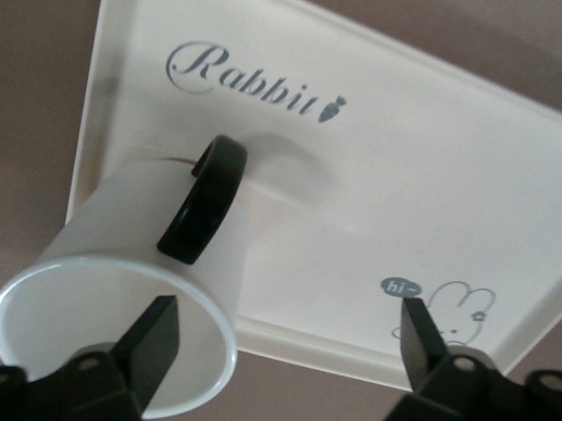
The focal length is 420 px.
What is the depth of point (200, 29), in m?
0.190
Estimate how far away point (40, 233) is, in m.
0.246
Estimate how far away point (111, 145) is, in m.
0.217
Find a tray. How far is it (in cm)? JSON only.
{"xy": [404, 177], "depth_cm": 23.0}
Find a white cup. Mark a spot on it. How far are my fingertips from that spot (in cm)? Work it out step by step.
Where the fingertips would meet: at (289, 324), depth ~ 16.4 cm
White cup: at (37, 302), depth ~ 16.8 cm
Forward = object depth - fingertip depth = 16.8 - 16.4 = 0.4 cm
Right of the fingertips ~ -10.2 cm
Down from the fingertips ~ -0.7 cm
Straight-line distance = sqrt(forward**2 + right**2 + down**2) = sqrt(0.4**2 + (-10.2)**2 + (-0.7)**2) = 10.2 cm
